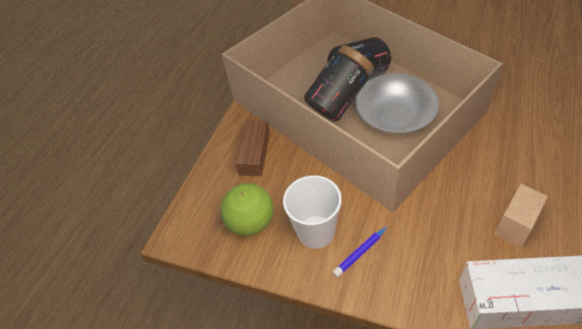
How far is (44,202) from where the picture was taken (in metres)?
1.621

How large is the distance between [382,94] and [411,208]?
0.255m

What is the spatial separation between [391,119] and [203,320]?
0.801 metres

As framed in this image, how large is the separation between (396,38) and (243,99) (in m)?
0.332

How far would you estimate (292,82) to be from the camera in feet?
3.158

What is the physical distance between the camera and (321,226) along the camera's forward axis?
0.660m

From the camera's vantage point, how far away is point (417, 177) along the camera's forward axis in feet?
2.467

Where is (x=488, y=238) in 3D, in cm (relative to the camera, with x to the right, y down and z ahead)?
(30.7, 11.5, 71.1)

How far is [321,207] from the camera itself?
2.440ft

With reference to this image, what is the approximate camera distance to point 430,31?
843mm

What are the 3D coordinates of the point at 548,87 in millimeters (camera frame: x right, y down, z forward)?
(515, -153, 889)

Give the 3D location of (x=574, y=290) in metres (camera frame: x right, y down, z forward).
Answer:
(0.369, 0.164, 0.588)

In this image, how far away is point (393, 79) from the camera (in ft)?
2.941

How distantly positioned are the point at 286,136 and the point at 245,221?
0.730 ft

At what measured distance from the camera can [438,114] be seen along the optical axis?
0.871m

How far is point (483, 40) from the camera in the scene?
3.259 feet

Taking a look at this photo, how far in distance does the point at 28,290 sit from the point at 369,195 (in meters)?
1.141
